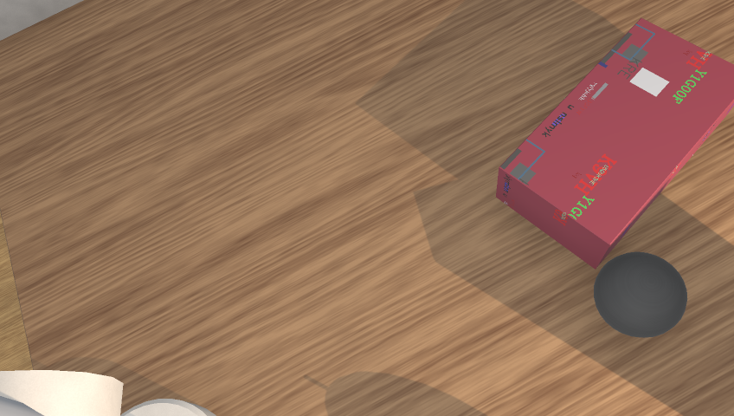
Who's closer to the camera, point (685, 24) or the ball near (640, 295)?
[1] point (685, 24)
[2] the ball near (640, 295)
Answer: [2]
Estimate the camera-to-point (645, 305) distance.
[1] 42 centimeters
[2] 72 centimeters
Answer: [1]
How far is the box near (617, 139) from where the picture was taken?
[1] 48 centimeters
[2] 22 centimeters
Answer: [1]
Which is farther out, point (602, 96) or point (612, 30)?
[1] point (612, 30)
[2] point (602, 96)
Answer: [1]
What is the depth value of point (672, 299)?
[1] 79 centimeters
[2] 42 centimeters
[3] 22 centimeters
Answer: [2]
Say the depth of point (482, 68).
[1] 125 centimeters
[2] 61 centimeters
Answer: [2]
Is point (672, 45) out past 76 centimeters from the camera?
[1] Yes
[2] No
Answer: [2]
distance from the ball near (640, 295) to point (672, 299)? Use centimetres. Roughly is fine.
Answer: 2 centimeters
